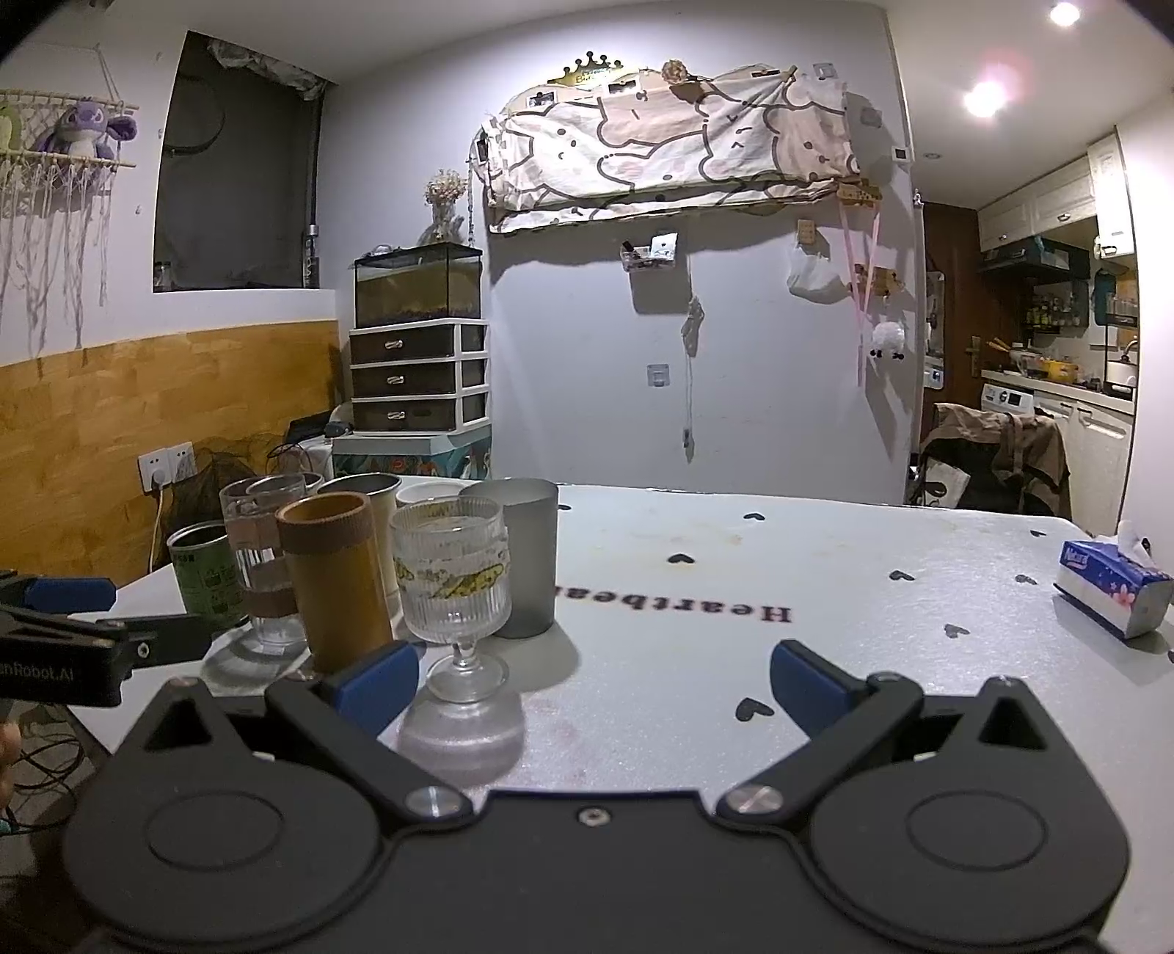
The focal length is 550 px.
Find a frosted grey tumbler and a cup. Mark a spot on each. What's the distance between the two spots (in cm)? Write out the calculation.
Frosted grey tumbler: at (527, 501), depth ≈ 38.4 cm
Cup: at (328, 531), depth ≈ 32.6 cm
Difference in the image plane ≈ 12.8 cm
Depth difference = 38.4 - 32.6 = 5.8 cm
Total distance = √(difference in the image plane² + depth difference²) = √(12.8² + 5.8²) = 14.1 cm
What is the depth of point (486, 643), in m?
0.41
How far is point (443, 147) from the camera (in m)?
1.30
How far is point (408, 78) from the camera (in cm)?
124.9
